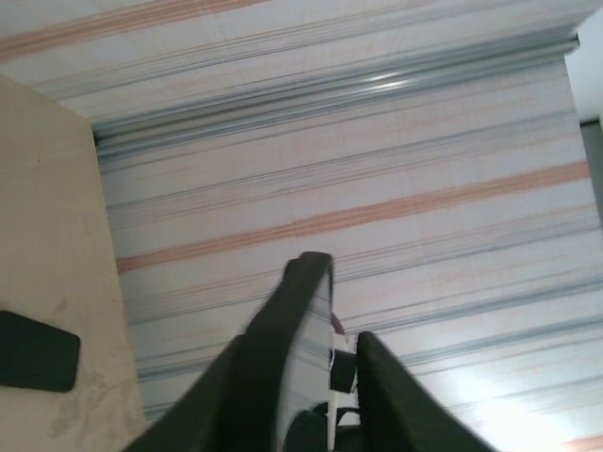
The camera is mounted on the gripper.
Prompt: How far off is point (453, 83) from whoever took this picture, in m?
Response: 0.736 metres.

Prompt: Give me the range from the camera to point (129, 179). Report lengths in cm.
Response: 74.2 centimetres.

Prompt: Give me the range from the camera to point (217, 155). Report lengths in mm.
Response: 740 millimetres.

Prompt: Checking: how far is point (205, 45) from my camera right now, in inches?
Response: 20.4 inches.

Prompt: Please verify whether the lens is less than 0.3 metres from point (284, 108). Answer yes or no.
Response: No.

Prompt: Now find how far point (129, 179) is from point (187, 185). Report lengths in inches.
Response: 4.7 inches.

